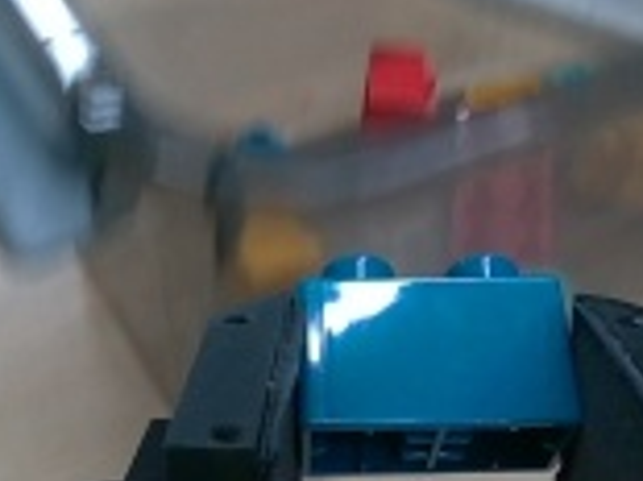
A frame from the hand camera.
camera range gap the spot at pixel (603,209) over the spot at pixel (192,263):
2 inches.
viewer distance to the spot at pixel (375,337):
4 inches.
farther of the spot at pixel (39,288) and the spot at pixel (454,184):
The spot at pixel (39,288).
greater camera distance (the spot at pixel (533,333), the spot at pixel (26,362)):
The spot at pixel (26,362).
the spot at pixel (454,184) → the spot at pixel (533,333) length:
2 inches.
